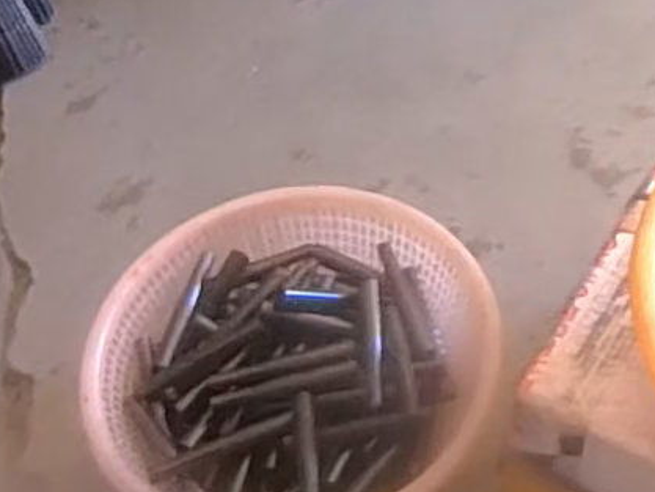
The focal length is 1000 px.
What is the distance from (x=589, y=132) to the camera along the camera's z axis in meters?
1.278

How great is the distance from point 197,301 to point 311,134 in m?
0.378

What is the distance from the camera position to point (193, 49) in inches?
58.70

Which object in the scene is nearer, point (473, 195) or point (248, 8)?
point (473, 195)

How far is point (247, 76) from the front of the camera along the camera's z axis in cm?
143.9

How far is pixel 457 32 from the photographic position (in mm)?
1456

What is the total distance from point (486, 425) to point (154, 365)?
346mm

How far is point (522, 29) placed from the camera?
1445mm

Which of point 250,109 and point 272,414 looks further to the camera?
point 250,109

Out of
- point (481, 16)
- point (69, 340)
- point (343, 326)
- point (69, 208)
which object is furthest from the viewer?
point (481, 16)

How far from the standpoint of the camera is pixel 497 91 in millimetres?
1373

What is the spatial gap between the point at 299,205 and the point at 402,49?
423 mm

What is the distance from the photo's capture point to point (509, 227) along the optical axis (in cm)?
119.4

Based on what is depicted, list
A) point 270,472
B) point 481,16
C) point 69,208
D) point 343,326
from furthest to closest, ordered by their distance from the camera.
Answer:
point 481,16 > point 69,208 > point 343,326 > point 270,472

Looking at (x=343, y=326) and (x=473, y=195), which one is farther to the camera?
(x=473, y=195)

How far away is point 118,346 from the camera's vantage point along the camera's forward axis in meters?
1.036

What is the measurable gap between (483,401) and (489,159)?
0.433 meters

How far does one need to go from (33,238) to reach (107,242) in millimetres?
96

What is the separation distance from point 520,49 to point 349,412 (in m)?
0.673

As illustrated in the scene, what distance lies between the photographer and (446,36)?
57.17 inches

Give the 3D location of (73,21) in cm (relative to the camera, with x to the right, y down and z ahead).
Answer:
(-38.9, -34.5, 155.7)

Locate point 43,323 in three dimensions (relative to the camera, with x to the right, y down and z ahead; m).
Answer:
(-0.335, 0.091, 1.210)

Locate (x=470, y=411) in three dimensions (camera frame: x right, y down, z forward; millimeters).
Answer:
(138, 159, 960)
